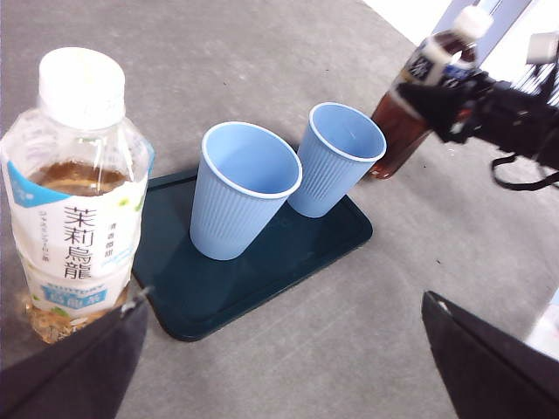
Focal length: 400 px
Which side of the tray at (203, 292) is the bottle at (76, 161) on in the image, left or right?
A) left
B) right
=> A) left
For reaching the bottle, does the tray at (203, 292) go up or down in the picture?
A) up
B) down
=> A) up
Which way does the tray at (203, 292) need to move relative to the camera to reach the bottle, farther or closer?
A) farther
B) closer
=> B) closer
